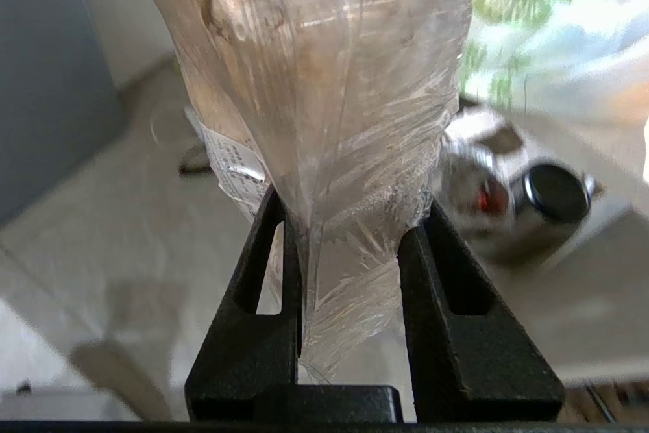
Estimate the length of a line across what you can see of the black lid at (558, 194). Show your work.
Physical size ≈ 18.3 cm
Edge pixels: (531, 167), (582, 218)
Size in the image = √((582 - 531)² + (218 - 167)²) = 72 px
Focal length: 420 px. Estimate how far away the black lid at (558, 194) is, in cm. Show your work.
Depth = focal length × physical size / size in the image = 420 × 18.3 / 72 = 106.8 cm
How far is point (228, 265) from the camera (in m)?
1.152
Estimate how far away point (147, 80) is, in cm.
135.7
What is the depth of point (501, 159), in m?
1.453
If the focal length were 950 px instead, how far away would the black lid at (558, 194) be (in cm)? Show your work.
Depth = focal length × physical size / size in the image = 950 × 18.3 / 72 = 241.5 cm
